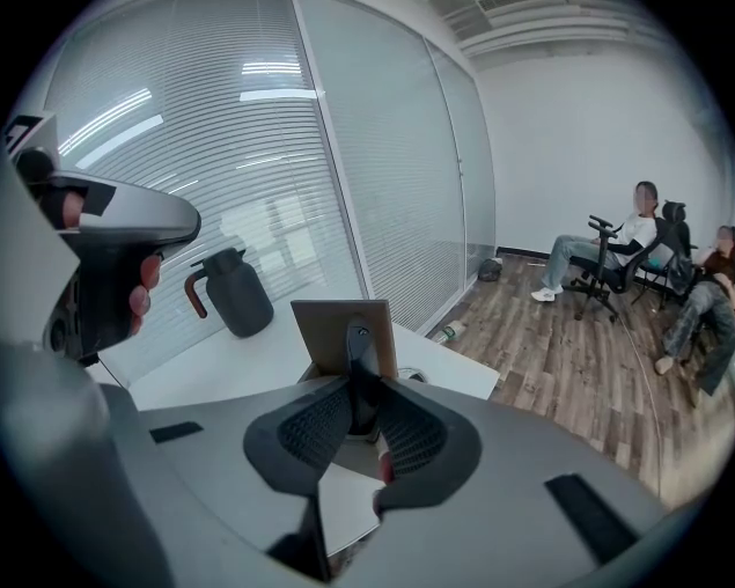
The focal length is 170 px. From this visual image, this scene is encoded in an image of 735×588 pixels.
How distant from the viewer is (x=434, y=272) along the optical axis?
112.2cm

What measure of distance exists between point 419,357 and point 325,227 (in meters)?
0.562

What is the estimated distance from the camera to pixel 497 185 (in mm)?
1574

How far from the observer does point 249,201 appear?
17.67 inches

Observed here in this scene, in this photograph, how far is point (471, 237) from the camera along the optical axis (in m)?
1.375

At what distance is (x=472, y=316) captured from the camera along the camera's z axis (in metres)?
1.274

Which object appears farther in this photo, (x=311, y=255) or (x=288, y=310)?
(x=311, y=255)

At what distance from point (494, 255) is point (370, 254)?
2.065m

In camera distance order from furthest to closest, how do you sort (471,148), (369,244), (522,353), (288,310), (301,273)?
(471,148) > (522,353) > (369,244) > (301,273) > (288,310)

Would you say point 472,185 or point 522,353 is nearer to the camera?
point 522,353

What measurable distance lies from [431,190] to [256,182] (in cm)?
90.0

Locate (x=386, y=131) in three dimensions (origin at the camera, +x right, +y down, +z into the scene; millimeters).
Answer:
(85, -753, 633)

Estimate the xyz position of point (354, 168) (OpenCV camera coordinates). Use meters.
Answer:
(-0.051, -0.500, 0.607)

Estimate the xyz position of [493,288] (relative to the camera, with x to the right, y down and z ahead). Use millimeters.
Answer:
(1219, -49, 1479)

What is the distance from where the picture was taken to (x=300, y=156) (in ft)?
1.619

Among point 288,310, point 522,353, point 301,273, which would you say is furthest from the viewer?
point 522,353

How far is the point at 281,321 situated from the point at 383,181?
0.706 metres

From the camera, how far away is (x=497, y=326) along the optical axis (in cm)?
111.4

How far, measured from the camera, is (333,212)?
0.630m

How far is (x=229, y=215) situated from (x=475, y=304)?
5.523ft

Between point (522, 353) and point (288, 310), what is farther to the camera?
point (522, 353)

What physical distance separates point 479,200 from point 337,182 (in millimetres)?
1464

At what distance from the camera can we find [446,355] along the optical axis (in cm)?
25.1
